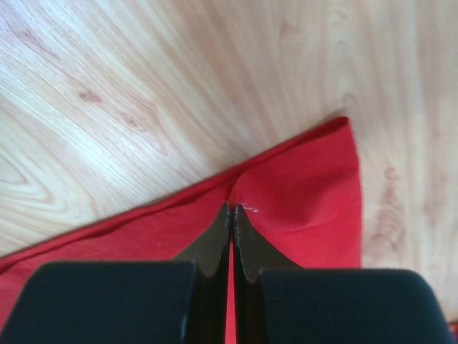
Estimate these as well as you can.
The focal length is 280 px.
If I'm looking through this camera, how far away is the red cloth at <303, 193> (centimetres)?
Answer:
roughly 19.8 centimeters
